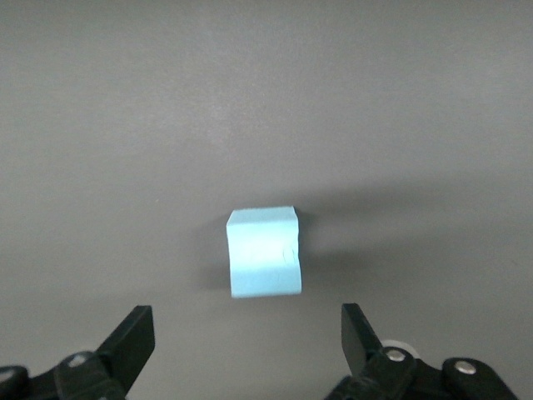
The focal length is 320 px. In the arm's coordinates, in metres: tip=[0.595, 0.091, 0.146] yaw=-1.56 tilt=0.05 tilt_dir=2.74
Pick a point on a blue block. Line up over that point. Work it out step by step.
Blue block: pixel (261, 233)
Going straight down, the gripper lands at: (258, 267)
Offset right in the picture: about 0.003 m
Offset up in the picture: about 0.026 m
Picture right, in the arm's axes = (cos(yaw), sin(yaw)) = (cos(-1.56), sin(-1.56)) = (0.011, -1.000)
Picture up, in the arm's axes = (-sin(yaw), cos(yaw)) = (1.000, 0.011)
Move = offset right * picture right + offset up * picture up = 0.003 * (0.011, -1.000) + 0.026 * (1.000, 0.011) = (0.026, -0.003) m
New position = tip + move = (0.595, 0.091) + (0.026, -0.003) = (0.621, 0.088) m
Length of the move = sqrt(0.026^2 + (-0.003)^2) = 0.026 m
Lined up already (within 0.02 m)? 0.026 >= 0.02, so no
